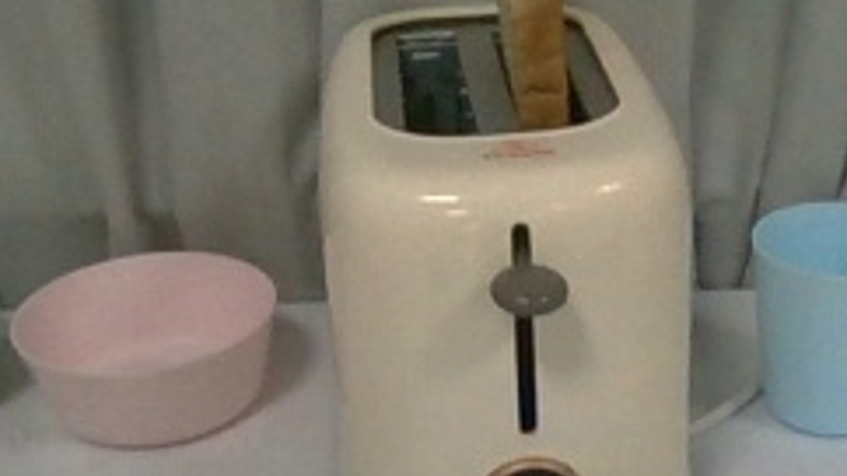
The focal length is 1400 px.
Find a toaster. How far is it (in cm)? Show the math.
Pixel: (512, 267)
Endpoints: (328, 285), (692, 278)
Apparent size = √((692 − 328)² + (285 − 278)²) = 364 px
True size ≈ 12.7 cm
Distance = focal length × true size / apparent size = 1400 × 12.7 / 364 = 48.8 cm
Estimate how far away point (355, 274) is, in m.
0.475
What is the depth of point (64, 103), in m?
0.660
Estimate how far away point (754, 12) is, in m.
0.646
